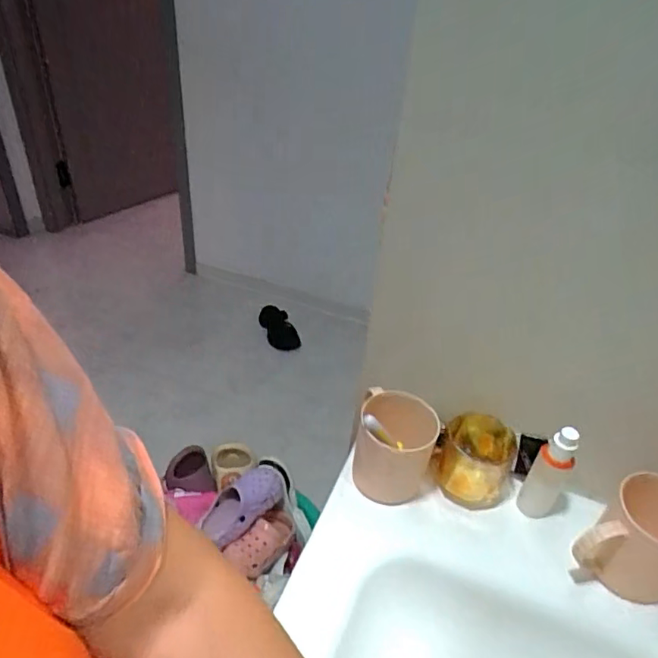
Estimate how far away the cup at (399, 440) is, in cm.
64.4
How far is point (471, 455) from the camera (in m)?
0.613
